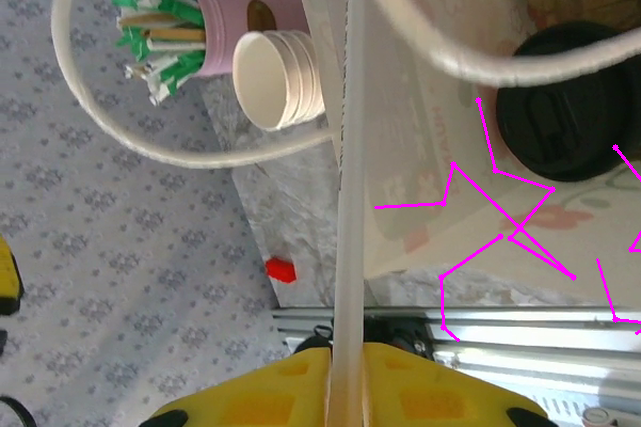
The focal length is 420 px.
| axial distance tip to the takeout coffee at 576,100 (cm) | 15.5 |
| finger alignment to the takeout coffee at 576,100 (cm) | right 12.5, up 2.9 |
